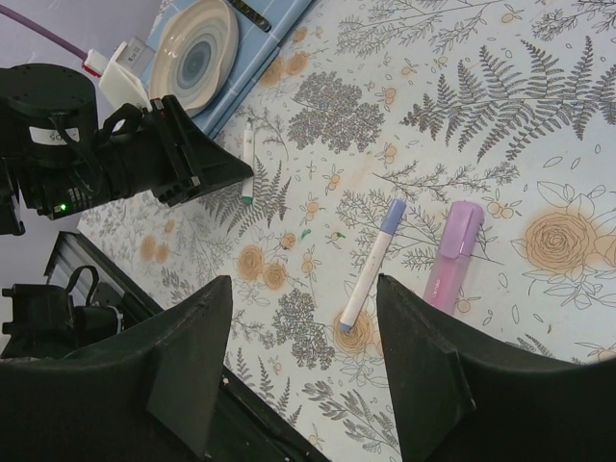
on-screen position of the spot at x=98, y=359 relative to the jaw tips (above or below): below
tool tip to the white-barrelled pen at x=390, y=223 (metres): 0.189
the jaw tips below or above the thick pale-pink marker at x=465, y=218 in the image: below
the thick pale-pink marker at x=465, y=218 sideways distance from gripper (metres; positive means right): 0.116
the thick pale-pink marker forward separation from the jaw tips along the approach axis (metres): 0.106
